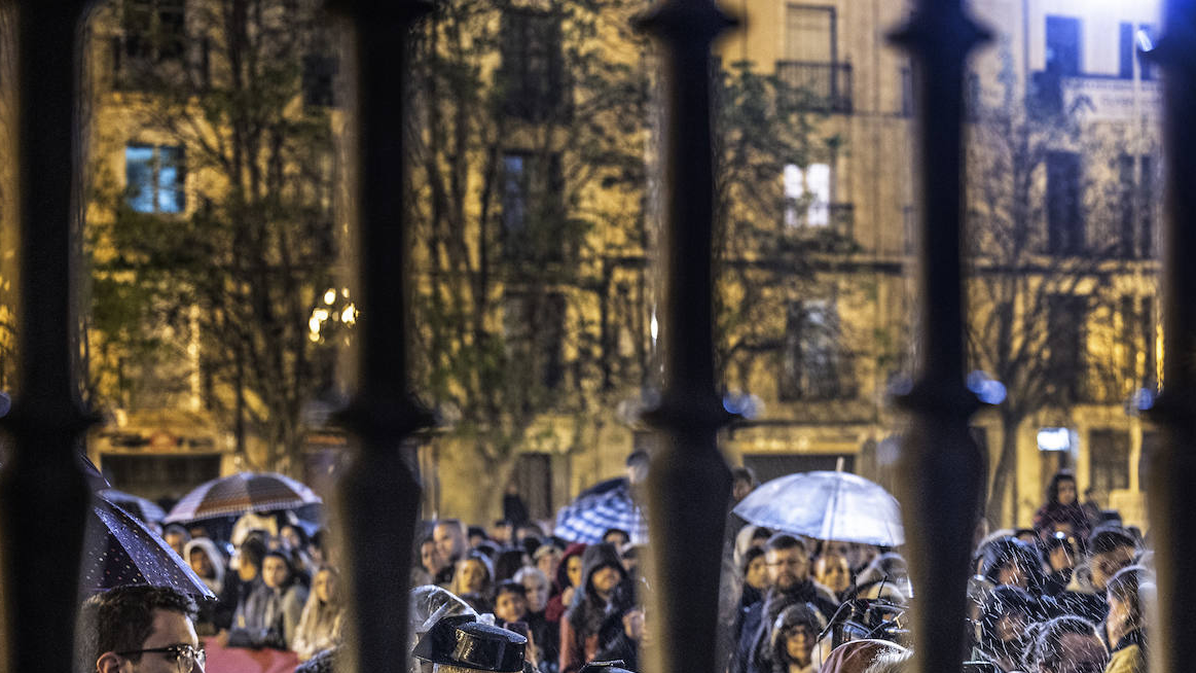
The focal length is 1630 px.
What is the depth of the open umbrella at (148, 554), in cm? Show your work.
Edges: (84, 593), (213, 593)
Physical size: about 30.5 cm
Size in pixels = 213 - 84 = 129 px
Depth = focal length * physical size / size in pixels = 1630 * 30.5 / 129 = 385.4 cm
